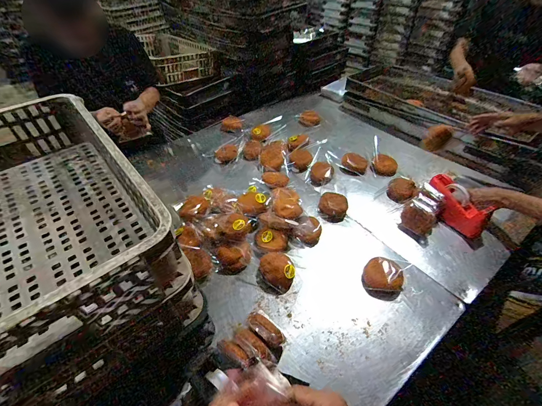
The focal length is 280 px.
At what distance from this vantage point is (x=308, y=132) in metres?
1.260

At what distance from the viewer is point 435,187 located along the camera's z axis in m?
0.886

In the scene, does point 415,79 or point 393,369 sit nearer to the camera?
point 393,369

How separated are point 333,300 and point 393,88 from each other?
4.817 ft

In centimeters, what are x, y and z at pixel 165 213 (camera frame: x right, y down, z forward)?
(-15.3, 1.6, 39.9)

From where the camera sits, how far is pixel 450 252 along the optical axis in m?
0.808

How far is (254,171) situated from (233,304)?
525mm

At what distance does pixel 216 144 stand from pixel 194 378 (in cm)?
93.0

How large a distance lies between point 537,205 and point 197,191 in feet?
3.418

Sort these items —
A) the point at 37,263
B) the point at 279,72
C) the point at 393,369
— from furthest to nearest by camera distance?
the point at 279,72 → the point at 393,369 → the point at 37,263

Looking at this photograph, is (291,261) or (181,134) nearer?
(291,261)

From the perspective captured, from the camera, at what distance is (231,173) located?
3.568 ft

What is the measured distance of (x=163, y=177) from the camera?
106.1cm

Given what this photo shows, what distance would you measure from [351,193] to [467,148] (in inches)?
21.75

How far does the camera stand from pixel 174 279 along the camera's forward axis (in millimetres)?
462

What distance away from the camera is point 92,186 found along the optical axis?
0.648 m

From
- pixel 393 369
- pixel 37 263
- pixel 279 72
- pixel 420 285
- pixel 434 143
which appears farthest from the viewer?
pixel 279 72

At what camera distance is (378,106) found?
1.318 meters

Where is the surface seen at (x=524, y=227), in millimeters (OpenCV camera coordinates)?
(794, 76, 863)

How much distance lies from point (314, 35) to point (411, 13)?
1.156 meters

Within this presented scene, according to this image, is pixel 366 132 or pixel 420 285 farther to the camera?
pixel 366 132

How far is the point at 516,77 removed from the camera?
3.510ft

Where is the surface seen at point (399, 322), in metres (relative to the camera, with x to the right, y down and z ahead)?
(0.314, 0.293, 0.671)
